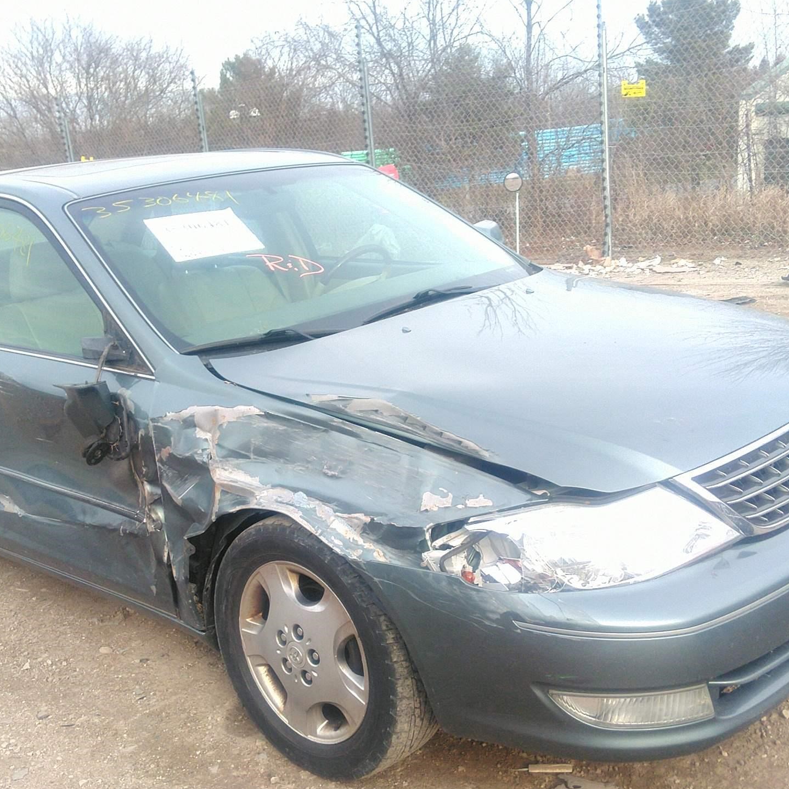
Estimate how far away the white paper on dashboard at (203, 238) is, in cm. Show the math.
Edge pixels: (144, 219), (263, 248)
Actual span ≈ 39.0 cm
Span in pixels = √((263 - 144)² + (248 - 219)²) = 122 px
Focal length ≈ 1040 px
Depth = focal length × actual span / span in pixels = 1040 × 39.0 / 122 = 332.5 cm
